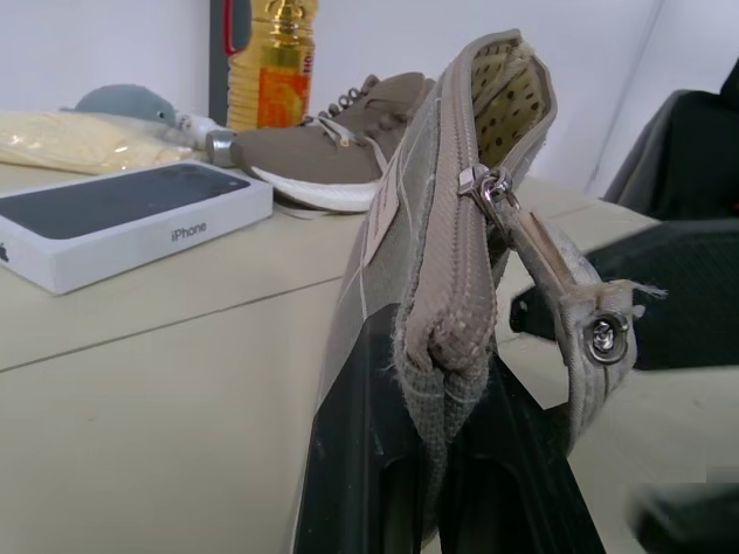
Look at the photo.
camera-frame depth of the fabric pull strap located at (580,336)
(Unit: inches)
2.8 in

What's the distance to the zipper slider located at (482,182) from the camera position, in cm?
8.0 cm

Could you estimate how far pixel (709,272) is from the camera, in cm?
9.5 cm

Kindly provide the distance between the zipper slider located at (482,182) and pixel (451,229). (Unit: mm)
13 mm

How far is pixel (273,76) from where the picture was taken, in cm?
51.2 cm

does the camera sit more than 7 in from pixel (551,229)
no

